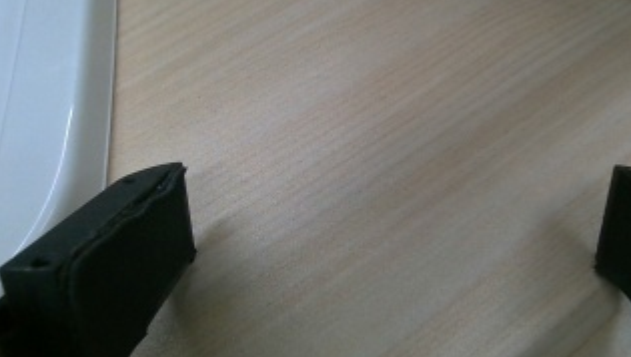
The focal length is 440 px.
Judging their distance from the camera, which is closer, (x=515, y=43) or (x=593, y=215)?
(x=593, y=215)

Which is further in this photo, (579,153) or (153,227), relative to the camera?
(579,153)

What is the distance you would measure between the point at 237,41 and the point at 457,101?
6.5cm

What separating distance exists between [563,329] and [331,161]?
64 millimetres

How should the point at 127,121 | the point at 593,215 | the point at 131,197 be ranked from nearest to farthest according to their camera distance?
1. the point at 131,197
2. the point at 593,215
3. the point at 127,121

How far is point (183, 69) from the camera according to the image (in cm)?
12.5

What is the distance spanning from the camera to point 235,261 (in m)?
0.101

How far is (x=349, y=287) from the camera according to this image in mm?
97

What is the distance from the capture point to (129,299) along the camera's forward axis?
0.231 feet

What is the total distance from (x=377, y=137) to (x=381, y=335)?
4.8 cm

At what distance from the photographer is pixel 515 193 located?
0.335 ft

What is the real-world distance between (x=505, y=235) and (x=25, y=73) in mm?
136

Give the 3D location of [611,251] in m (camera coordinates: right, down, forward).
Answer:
(0.058, 0.014, 0.080)

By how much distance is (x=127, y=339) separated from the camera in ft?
0.233

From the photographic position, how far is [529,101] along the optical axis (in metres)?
0.112

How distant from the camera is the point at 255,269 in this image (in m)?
0.100

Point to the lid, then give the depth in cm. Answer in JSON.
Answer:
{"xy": [13, 71], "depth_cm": 12.9}

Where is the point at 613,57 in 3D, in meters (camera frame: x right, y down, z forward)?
(0.086, -0.035, 0.116)
